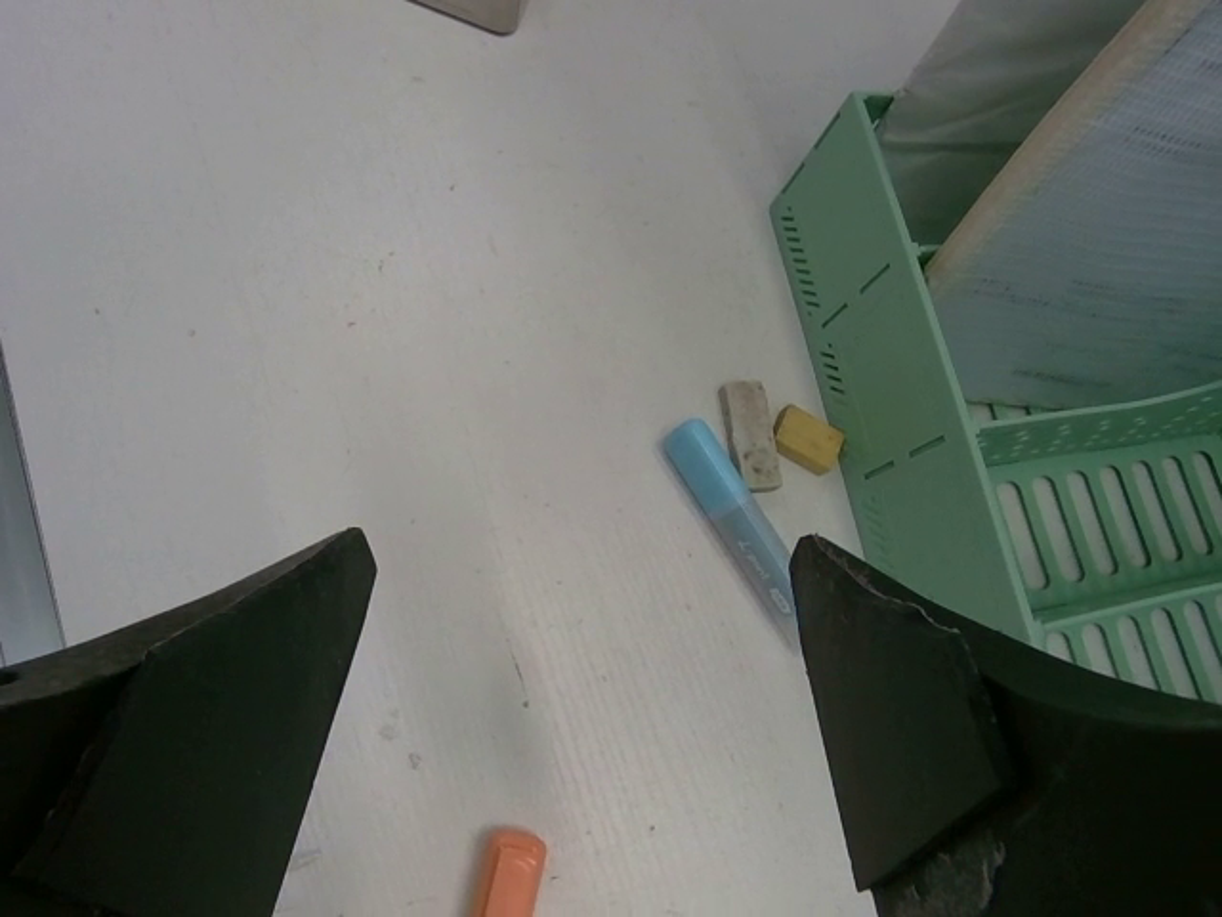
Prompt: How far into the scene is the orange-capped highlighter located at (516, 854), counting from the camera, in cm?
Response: Around 27.8 centimetres

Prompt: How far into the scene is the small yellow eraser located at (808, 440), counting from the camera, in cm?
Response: Around 36.3 centimetres

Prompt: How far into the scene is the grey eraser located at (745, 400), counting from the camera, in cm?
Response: Around 36.3 centimetres

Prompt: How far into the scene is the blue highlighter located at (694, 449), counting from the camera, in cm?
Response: Around 34.1 centimetres

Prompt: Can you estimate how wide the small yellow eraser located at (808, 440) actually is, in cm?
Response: Around 2.4 centimetres

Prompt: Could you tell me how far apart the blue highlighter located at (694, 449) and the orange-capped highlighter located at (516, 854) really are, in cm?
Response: Around 18.1 centimetres

